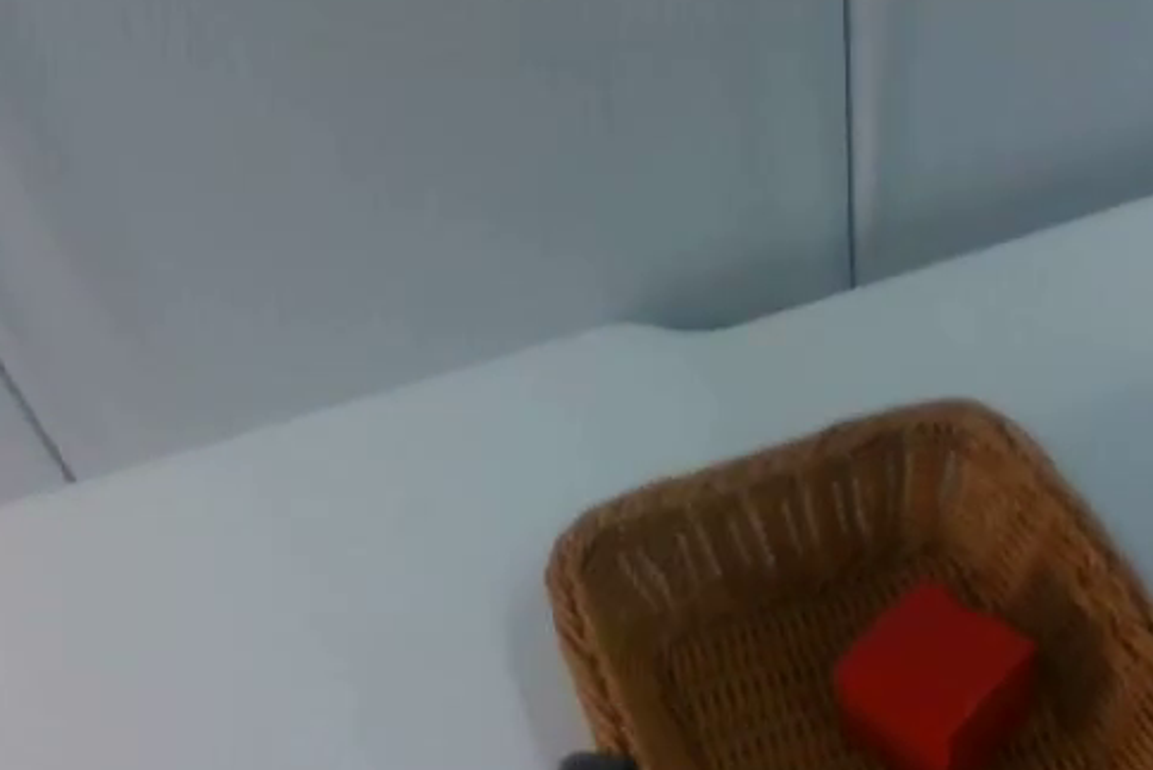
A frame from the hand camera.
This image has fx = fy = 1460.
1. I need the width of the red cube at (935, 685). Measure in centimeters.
The width of the red cube at (935, 685) is 6.2 centimeters.
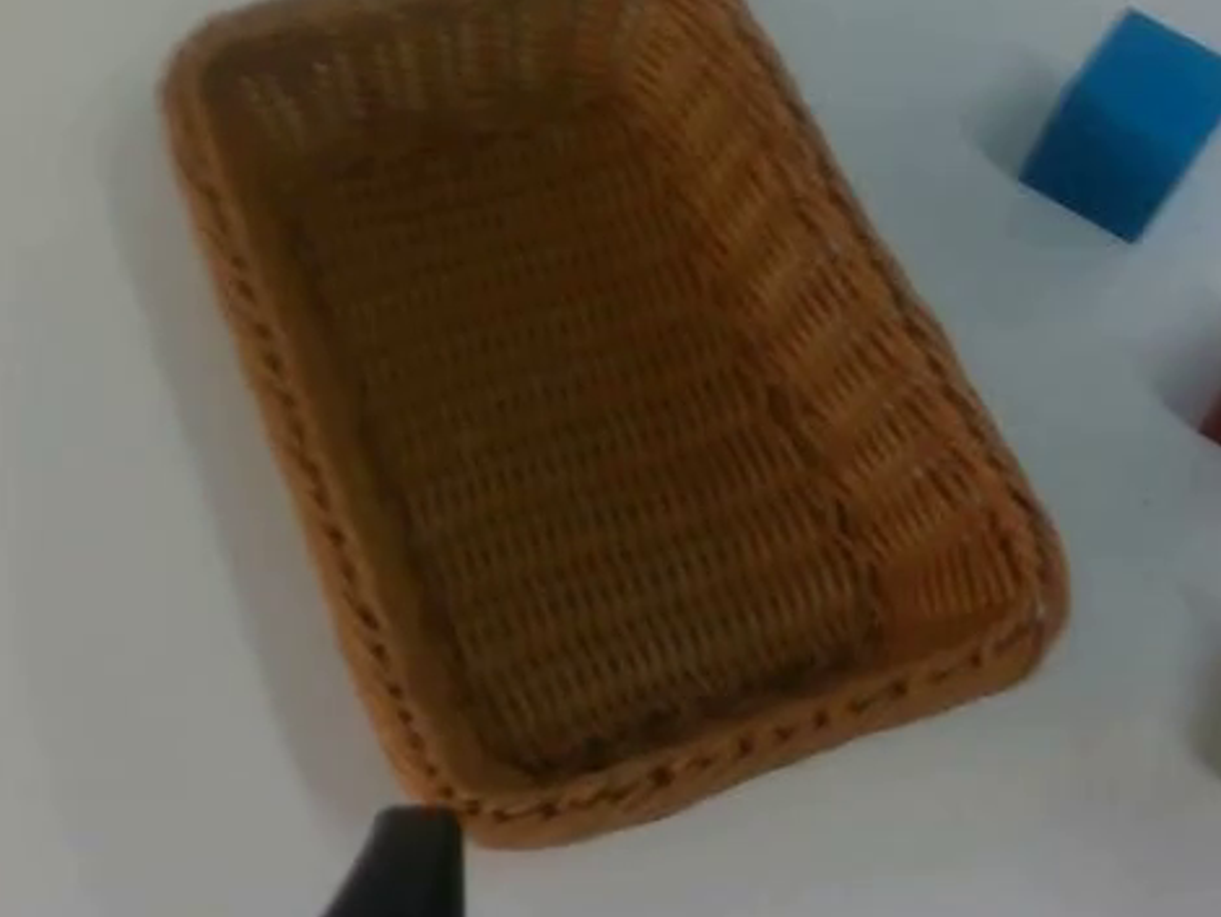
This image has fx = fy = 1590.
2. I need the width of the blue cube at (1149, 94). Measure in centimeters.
The width of the blue cube at (1149, 94) is 4.7 centimeters.
